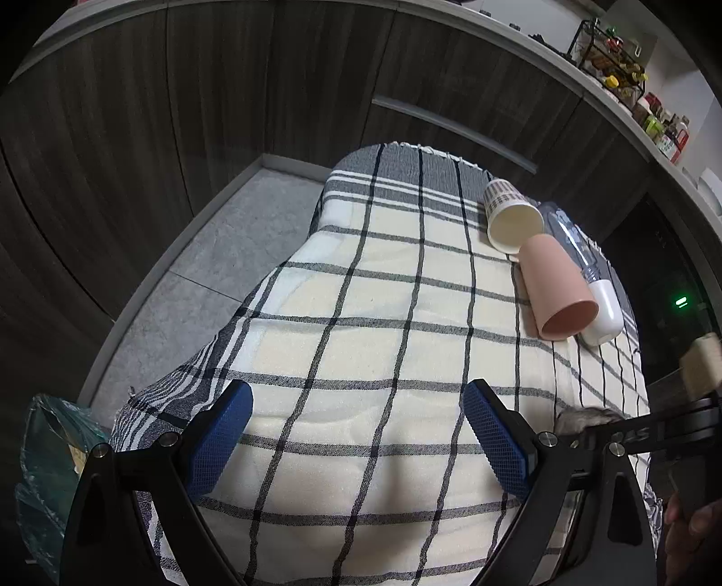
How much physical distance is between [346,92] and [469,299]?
0.831m

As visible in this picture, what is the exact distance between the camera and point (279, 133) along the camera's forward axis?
886 millimetres

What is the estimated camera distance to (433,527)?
143 millimetres

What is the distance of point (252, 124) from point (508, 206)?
36.51 inches

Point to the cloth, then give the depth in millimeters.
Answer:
(383, 343), 213 millimeters

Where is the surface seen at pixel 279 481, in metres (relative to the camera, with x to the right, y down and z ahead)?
(-0.050, 0.112, 0.146)

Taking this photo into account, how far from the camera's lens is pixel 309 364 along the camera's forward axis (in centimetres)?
19.2

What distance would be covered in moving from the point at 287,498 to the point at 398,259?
221 millimetres

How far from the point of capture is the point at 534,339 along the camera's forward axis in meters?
0.251

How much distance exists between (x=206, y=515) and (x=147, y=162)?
0.689 meters

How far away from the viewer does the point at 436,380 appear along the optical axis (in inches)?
8.09

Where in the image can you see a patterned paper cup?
(510,217)

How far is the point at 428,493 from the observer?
158 mm

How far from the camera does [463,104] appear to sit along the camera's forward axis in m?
0.634

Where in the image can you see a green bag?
(45, 473)

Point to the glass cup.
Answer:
(582,417)

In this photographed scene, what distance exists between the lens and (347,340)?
208mm

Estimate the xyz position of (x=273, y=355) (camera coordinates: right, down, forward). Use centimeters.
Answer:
(-6.0, 3.5, 19.0)

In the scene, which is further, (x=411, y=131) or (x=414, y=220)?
(x=411, y=131)

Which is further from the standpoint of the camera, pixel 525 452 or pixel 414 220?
pixel 414 220

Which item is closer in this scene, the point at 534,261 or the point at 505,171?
the point at 534,261

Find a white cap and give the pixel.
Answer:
[599, 295]
